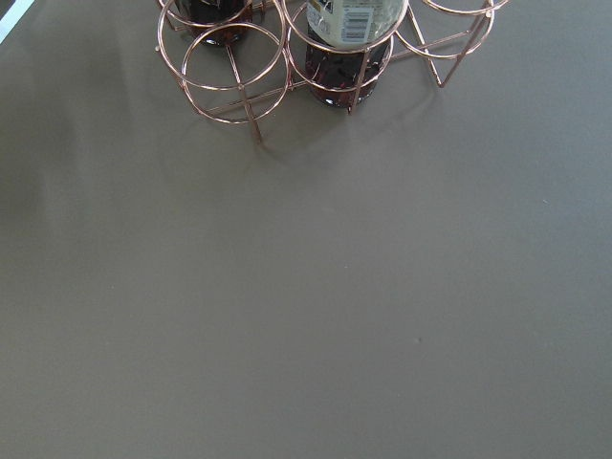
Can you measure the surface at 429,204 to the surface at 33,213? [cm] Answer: 35.1 centimeters
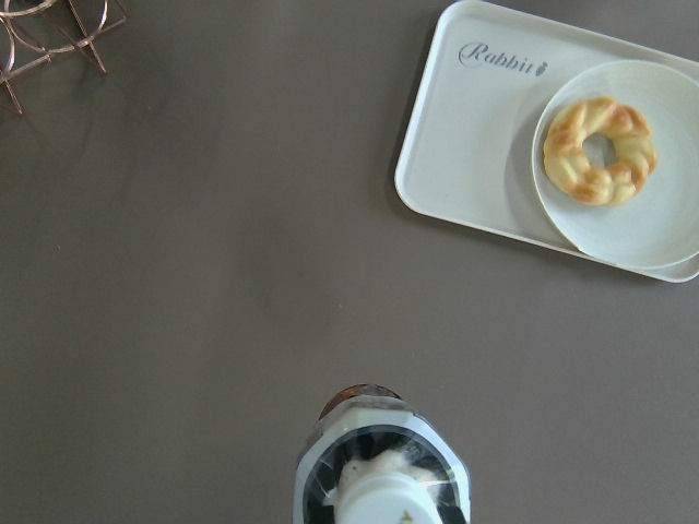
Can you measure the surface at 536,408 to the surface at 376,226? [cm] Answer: 25.0 centimeters
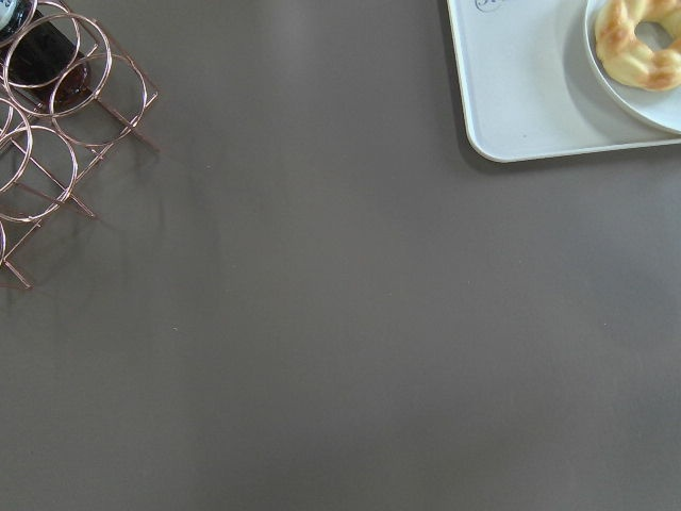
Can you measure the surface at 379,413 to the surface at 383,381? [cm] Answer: 2.7 centimeters
